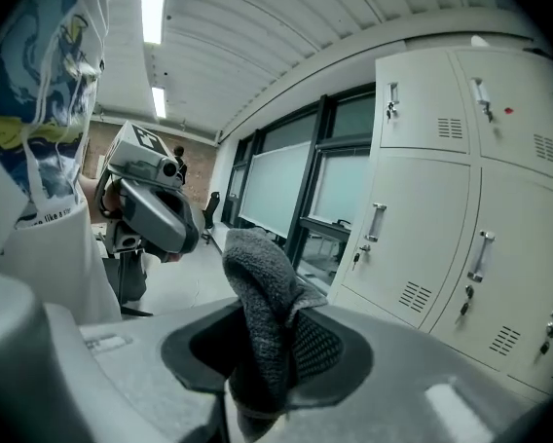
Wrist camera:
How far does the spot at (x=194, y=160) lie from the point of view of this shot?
Roughly 3826 millimetres from the viewpoint.
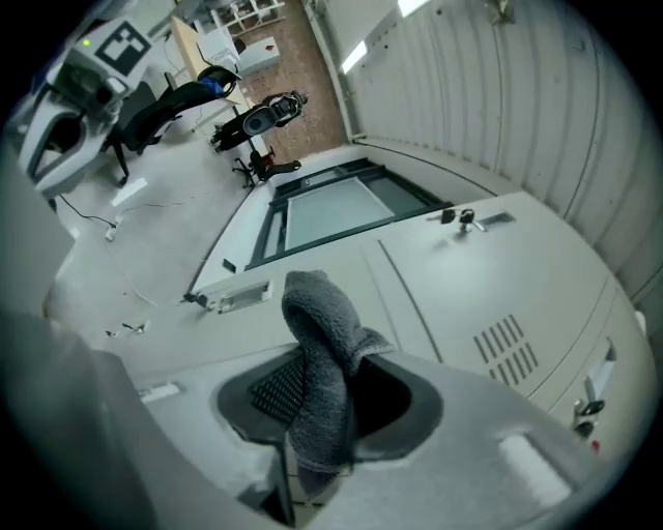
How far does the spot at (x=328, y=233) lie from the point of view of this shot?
Roughly 1665 millimetres from the viewpoint.
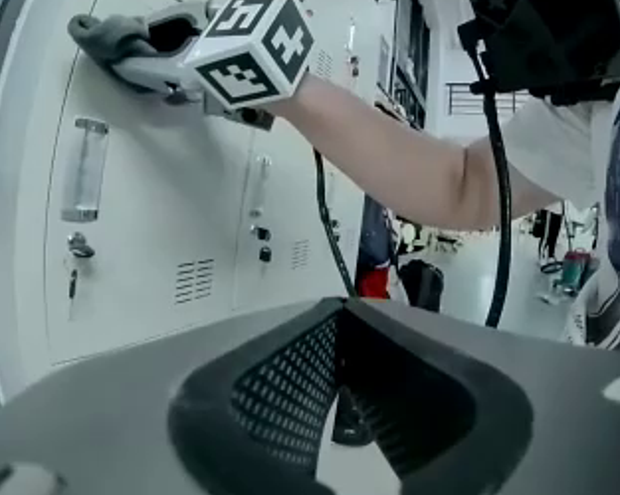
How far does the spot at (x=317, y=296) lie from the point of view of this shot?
Roughly 808 millimetres from the viewpoint.
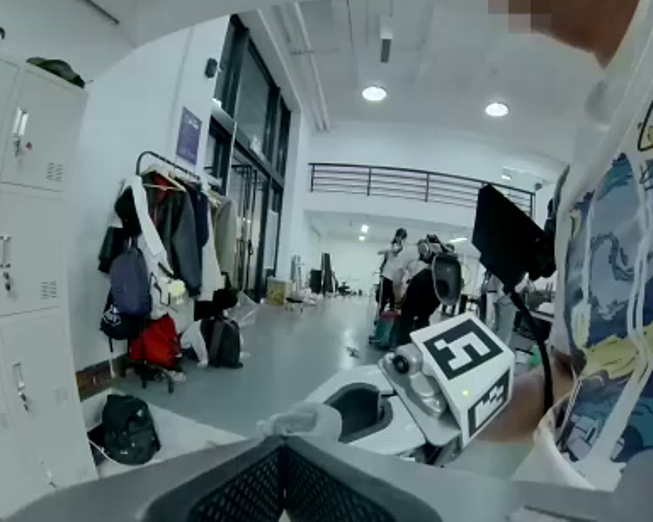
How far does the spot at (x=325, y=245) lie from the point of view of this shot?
Roughly 6494 millimetres from the viewpoint.
